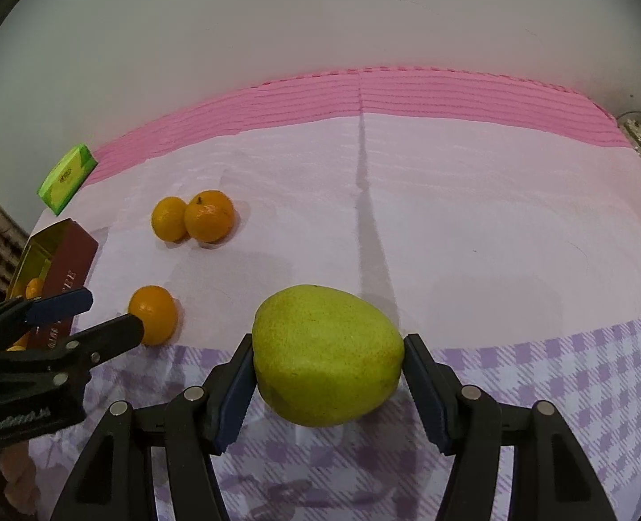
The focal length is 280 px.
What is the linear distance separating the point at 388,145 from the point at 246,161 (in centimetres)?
13.7

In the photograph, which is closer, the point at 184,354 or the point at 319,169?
the point at 184,354

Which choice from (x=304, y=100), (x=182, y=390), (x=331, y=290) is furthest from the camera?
(x=304, y=100)

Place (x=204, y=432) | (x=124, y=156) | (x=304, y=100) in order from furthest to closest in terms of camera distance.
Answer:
1. (x=124, y=156)
2. (x=304, y=100)
3. (x=204, y=432)

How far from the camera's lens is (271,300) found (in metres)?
0.110

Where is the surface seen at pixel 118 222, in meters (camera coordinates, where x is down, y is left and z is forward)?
(-0.045, 0.232, 0.250)

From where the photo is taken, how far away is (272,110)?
12.07 inches

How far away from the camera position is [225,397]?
0.239 feet

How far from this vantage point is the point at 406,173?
0.205 meters

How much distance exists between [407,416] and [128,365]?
0.195m

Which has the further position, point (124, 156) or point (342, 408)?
point (124, 156)

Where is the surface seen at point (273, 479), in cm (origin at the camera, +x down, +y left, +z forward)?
(11.8, 2.7, 11.2)

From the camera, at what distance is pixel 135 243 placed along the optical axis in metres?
0.224

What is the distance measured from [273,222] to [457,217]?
0.136 meters

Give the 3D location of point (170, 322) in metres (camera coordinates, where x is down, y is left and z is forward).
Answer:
(0.040, 0.099, 0.158)

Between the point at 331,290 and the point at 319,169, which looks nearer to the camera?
the point at 331,290

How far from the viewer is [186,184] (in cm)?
25.4

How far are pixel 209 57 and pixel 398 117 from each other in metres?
0.306

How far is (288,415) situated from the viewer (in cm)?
9.4

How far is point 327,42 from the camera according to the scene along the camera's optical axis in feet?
0.983

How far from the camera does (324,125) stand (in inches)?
10.37

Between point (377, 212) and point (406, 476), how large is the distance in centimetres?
16.5

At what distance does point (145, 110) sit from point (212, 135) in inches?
9.24
